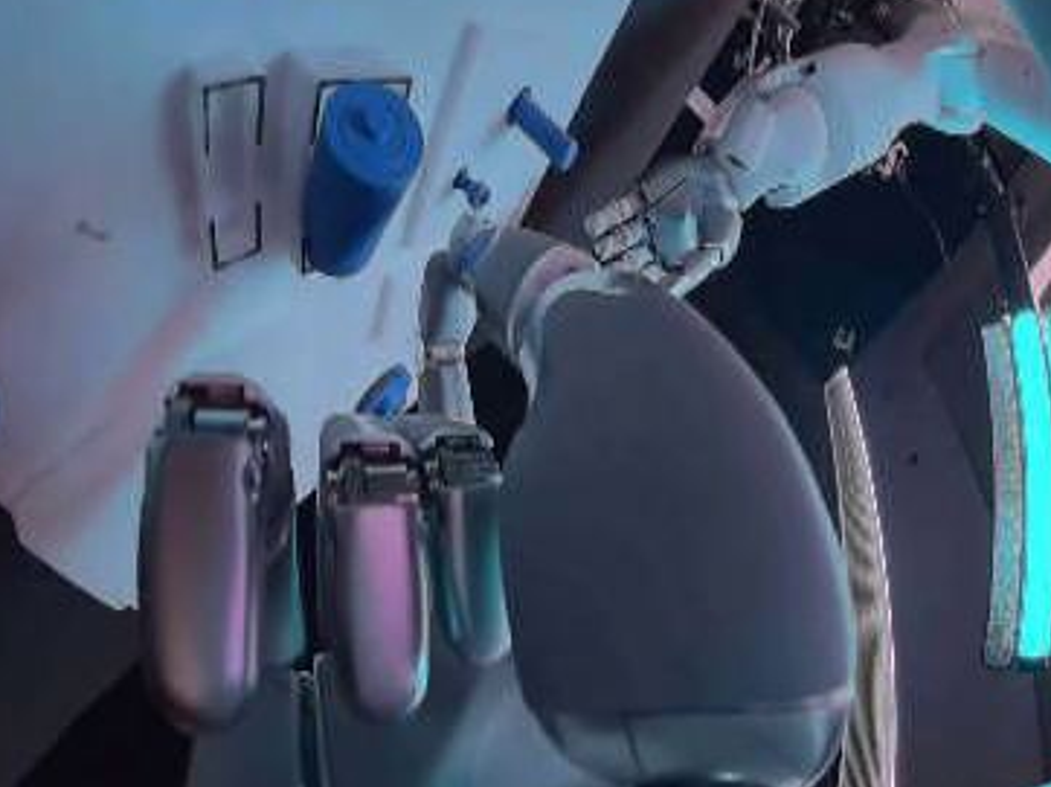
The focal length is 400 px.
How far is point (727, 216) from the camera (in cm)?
31.4
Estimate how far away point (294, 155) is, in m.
0.126
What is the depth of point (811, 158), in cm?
29.5
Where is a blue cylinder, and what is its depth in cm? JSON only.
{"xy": [370, 146], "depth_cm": 11.7}
